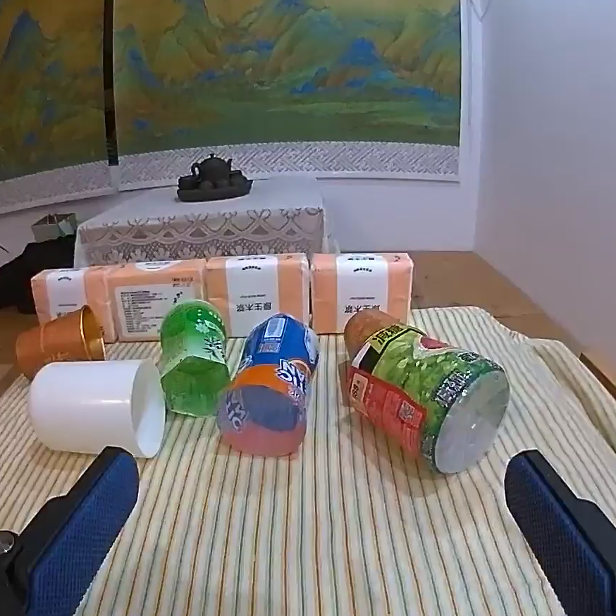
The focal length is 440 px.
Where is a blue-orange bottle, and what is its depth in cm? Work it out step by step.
Position in the image: (273, 393)
Edge pixels: (232, 378), (309, 391)
Size in pixels = sqrt((309 - 232)**2 + (391 - 378)**2) = 78 px
Real size ~ 5.6 cm
Depth = focal length * real size / size in pixels = 440 * 5.6 / 78 = 31.6 cm
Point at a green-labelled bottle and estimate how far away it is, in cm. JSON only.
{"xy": [424, 393], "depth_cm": 26.8}
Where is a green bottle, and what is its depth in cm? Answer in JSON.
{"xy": [195, 361], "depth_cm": 33.2}
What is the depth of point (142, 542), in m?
0.23
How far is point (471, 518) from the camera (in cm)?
25.4
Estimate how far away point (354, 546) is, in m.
0.24
